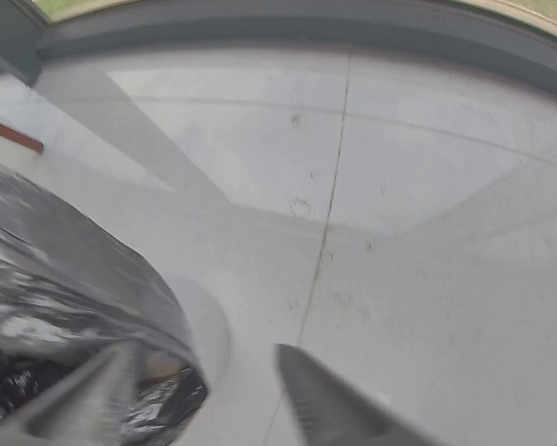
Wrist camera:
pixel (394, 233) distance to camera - 36.0 cm
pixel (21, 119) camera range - 48.1 cm
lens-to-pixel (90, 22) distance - 43.4 cm
